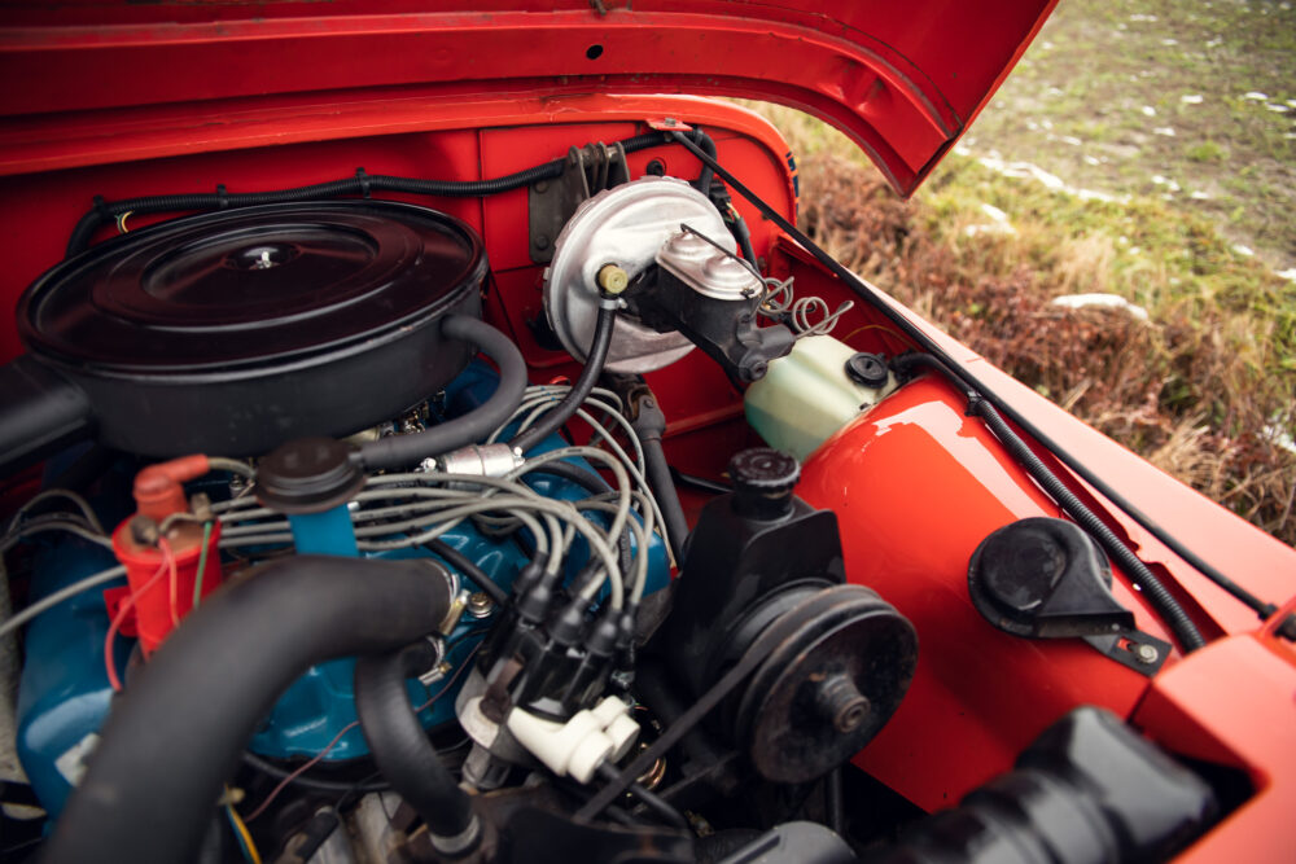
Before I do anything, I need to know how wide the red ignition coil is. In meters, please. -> roughly 0.069 m
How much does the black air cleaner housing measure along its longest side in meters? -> About 0.369 m, I think.
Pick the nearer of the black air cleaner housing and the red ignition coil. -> Looks like the red ignition coil.
